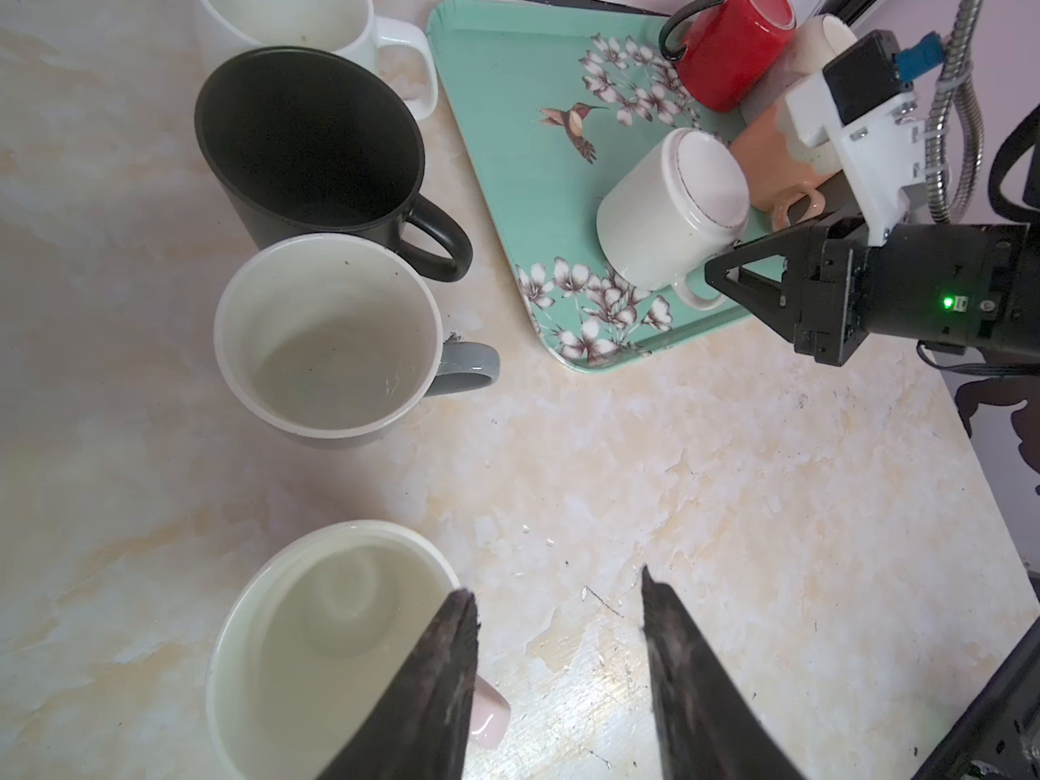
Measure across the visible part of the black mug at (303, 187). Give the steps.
Actual size ≈ 8.6 cm
Edges: (239, 217), (421, 135)
Size in pixels = √((421 - 239)² + (217 - 135)²) = 200 px
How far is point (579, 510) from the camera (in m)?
0.31
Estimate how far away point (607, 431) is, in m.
0.33
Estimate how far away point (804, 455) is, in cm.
40.7
